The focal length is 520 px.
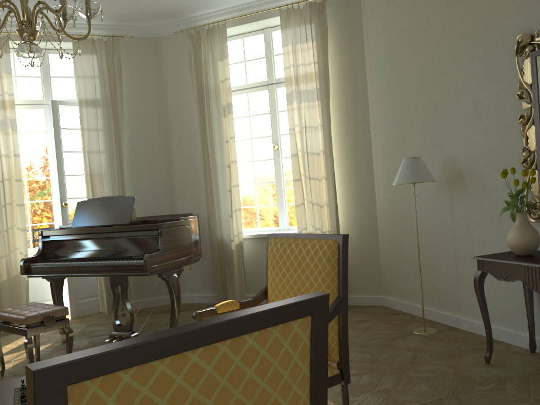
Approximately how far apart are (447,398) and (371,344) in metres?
1.22

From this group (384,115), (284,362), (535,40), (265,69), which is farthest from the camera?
(265,69)

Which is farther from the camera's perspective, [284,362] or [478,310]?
[478,310]

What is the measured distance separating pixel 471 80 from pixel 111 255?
3.49 m

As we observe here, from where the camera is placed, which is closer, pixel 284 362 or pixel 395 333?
pixel 284 362

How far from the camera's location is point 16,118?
644 centimetres

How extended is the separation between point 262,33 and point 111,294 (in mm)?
3737

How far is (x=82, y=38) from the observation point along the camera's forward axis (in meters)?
2.75

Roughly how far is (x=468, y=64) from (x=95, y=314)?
5.09 m

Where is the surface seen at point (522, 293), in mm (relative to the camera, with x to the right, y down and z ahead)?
(1930, 694, 3983)

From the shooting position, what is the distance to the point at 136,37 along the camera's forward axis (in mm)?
6686

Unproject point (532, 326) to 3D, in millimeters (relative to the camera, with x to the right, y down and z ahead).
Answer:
(1917, 905, 3796)

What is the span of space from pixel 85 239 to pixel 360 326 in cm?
275

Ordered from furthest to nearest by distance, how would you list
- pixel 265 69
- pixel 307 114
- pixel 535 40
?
1. pixel 265 69
2. pixel 307 114
3. pixel 535 40

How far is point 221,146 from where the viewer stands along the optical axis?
20.5ft

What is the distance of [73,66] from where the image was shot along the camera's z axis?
6690 mm

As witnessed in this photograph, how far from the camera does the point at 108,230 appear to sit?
188 inches

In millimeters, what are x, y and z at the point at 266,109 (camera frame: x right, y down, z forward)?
(-41, -1173, 6560)

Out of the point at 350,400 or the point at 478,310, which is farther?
the point at 478,310

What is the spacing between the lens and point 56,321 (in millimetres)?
4236

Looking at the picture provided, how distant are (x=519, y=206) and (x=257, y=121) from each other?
11.6ft

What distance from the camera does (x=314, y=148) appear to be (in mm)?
5800

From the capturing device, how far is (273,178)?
6567mm
